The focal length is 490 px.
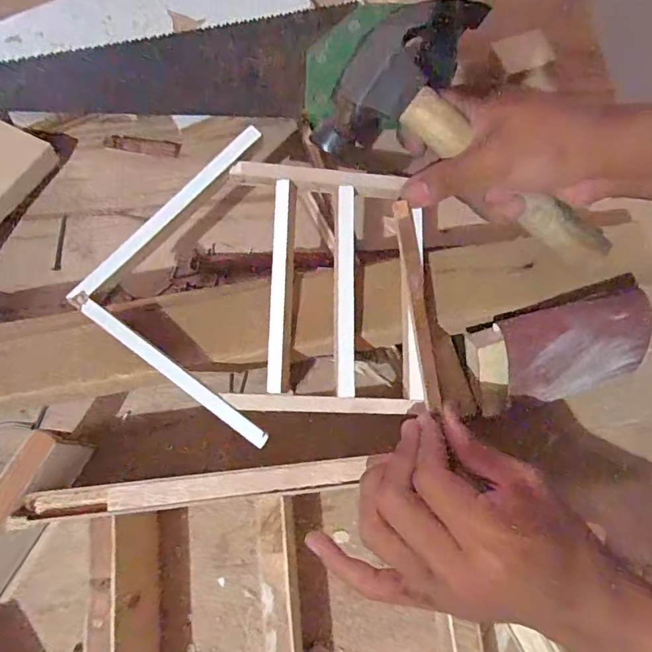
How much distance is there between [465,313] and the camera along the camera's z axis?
341mm

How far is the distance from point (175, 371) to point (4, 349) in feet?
0.345

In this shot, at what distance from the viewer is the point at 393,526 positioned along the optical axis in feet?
0.816

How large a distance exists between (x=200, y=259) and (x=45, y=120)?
17.7 cm

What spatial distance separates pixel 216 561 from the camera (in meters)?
0.334

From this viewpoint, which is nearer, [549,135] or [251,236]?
[549,135]

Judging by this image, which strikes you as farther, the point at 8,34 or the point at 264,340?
the point at 8,34

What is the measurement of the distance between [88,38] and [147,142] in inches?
4.07

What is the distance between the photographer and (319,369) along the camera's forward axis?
0.377 metres

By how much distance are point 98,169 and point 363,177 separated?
24.0 cm

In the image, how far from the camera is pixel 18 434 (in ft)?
1.170

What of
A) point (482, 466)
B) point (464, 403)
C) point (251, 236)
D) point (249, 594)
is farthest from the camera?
point (251, 236)

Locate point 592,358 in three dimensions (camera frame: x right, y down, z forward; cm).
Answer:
(17.7, 2.2, 32.7)

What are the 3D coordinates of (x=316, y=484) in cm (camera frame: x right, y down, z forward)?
(-0.6, 9.3, 28.9)

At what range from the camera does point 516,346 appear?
1.056ft

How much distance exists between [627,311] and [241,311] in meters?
0.252

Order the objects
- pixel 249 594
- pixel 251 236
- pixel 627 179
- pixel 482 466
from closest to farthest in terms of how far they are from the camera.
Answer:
pixel 482 466 → pixel 627 179 → pixel 249 594 → pixel 251 236

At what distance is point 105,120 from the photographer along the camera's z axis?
0.427m

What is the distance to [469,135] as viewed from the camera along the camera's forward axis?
1.052 ft

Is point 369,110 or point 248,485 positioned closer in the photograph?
point 248,485

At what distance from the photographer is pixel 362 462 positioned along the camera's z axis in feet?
0.958

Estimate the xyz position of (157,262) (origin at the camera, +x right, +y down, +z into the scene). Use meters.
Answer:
(-0.135, -0.051, 0.396)
